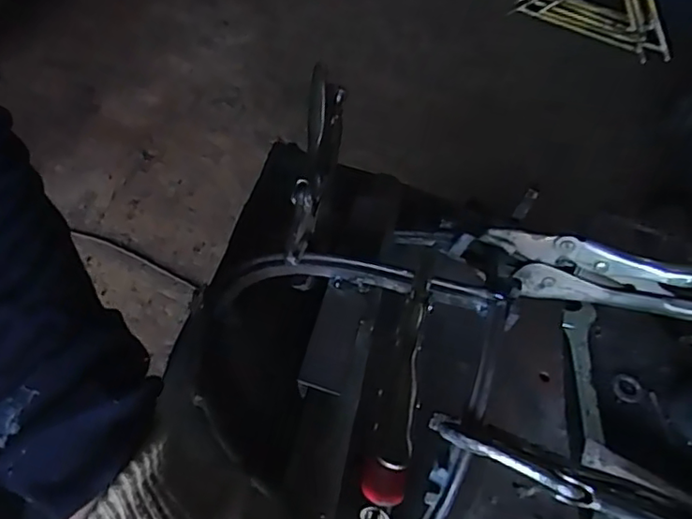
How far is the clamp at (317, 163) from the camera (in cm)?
41.6
